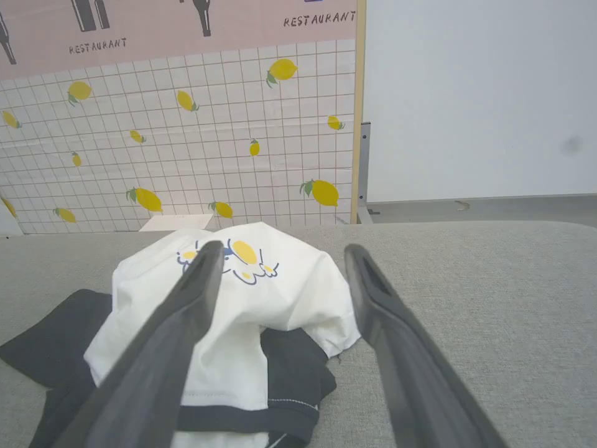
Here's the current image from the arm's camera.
### In three-dimensional space, how far apart are the spot at (x=46, y=17) and the garment at (x=275, y=292) in inches?
40.4 in.

### Taking the garment at (x=275, y=292) as the reference, how far behind it is the spot at (x=46, y=17) in depth in inches?
20.4 in.

### Which has the larger depth value, the spot at (x=464, y=111) or the spot at (x=186, y=72)?
The spot at (x=464, y=111).

### Can you estimate how far the spot at (x=186, y=72) is from the spot at (x=390, y=152) in inches?
27.0 in.

